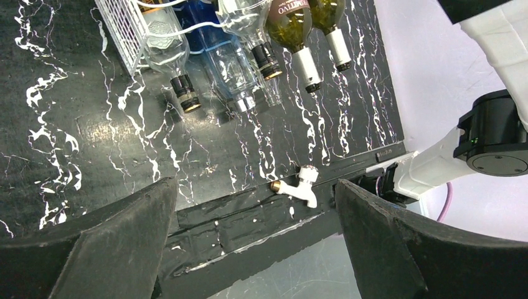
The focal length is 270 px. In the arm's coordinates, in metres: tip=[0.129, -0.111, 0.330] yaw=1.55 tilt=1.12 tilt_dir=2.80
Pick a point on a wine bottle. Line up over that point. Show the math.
Wine bottle: at (288, 23)
Where the gripper would land: (145, 188)
Offset right in the picture ≈ 0.160 m
Offset up in the picture ≈ 0.245 m
Picture right, in the arm's axes = (cos(yaw), sin(yaw)) = (cos(1.55), sin(1.55)) = (0.021, 1.000)
Picture up, in the arm's axes = (-sin(yaw), cos(yaw)) = (-1.000, 0.021)
Move = offset right × picture right + offset up × picture up = 0.160 × (0.021, 1.000) + 0.245 × (-1.000, 0.021) = (-0.242, 0.165) m
New position = tip + move = (0.129, -0.111) + (-0.242, 0.165) = (-0.113, 0.054) m
Length of the move = √((-0.242)² + 0.165²) = 0.293 m
Lined up before the move (within 0.02 m)? 0.293 ≥ 0.02, so no
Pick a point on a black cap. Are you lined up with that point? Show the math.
Black cap: at (263, 51)
Where the gripper would land: (145, 188)
Offset right in the picture ≈ 0.114 m
Offset up in the picture ≈ 0.187 m
Picture right, in the arm's axes = (cos(yaw), sin(yaw)) = (cos(1.55), sin(1.55)) = (0.021, 1.000)
Picture up, in the arm's axes = (-sin(yaw), cos(yaw)) = (-1.000, 0.021)
Move = offset right × picture right + offset up × picture up = 0.114 × (0.021, 1.000) + 0.187 × (-1.000, 0.021) = (-0.185, 0.118) m
New position = tip + move = (0.129, -0.111) + (-0.185, 0.118) = (-0.056, 0.007) m
Length of the move = √((-0.185)² + 0.118²) = 0.219 m
Lined up (within 0.02 m)? 0.219 ≥ 0.02, so no
